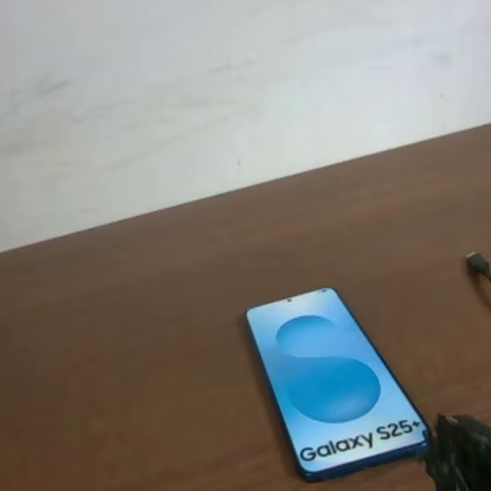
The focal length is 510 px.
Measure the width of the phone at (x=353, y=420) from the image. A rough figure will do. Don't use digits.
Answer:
three inches
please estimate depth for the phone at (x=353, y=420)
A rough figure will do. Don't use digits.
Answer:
twelve inches
